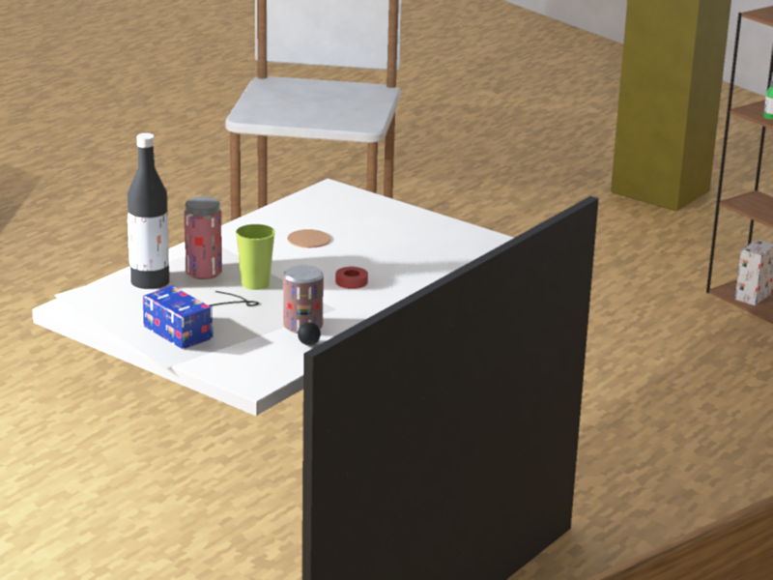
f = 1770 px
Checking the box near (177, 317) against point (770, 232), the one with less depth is the box near (177, 317).
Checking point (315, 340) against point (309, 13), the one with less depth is point (315, 340).
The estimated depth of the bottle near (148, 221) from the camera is 3.37 m.
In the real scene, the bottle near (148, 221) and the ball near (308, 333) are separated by 0.41 m, point to point.
